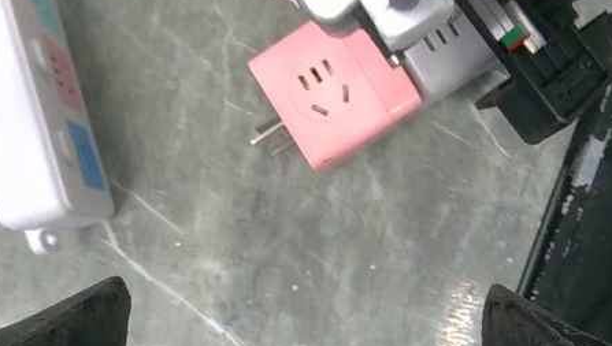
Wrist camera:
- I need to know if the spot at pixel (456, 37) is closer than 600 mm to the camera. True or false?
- True
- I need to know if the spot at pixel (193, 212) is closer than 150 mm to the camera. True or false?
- False
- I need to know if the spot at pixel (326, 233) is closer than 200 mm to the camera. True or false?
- False
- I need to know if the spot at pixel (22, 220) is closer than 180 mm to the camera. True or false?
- False
